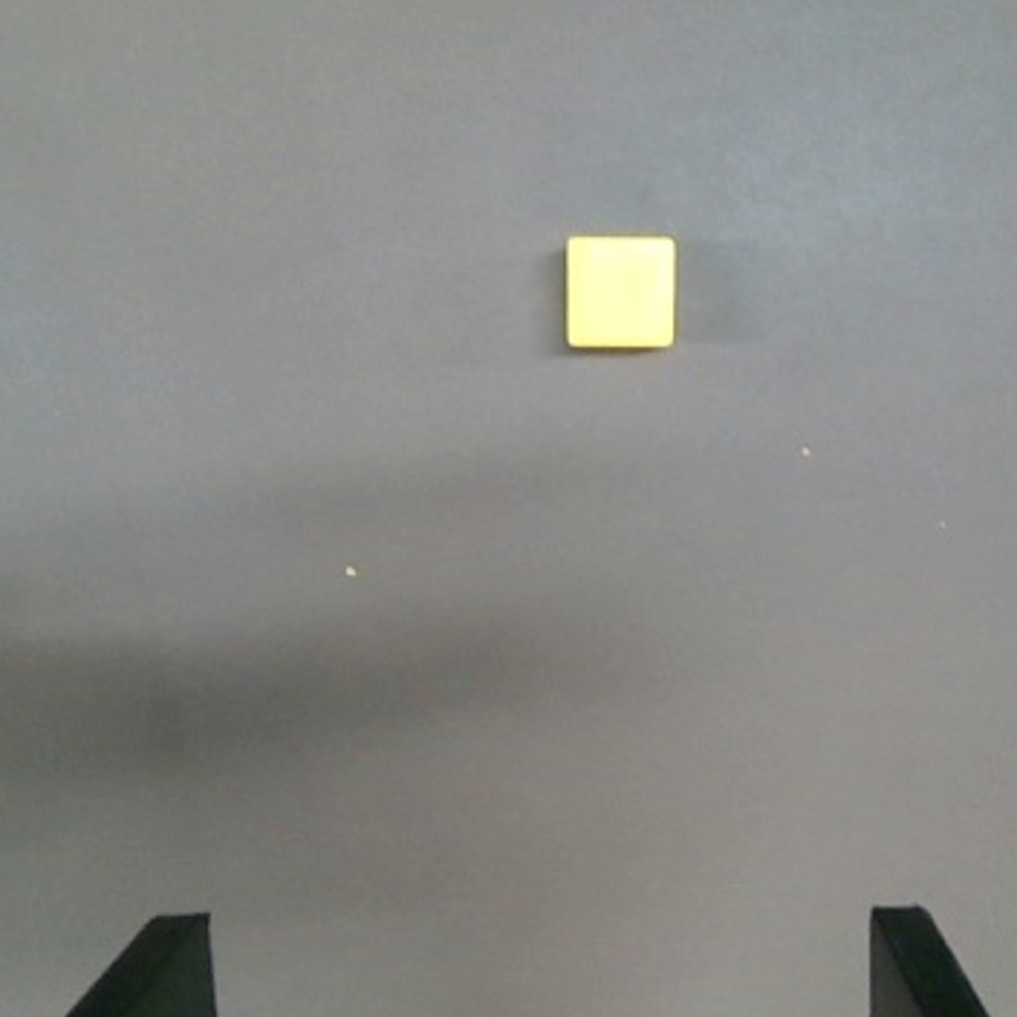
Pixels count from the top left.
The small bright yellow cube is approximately 5.0 centimetres in width.
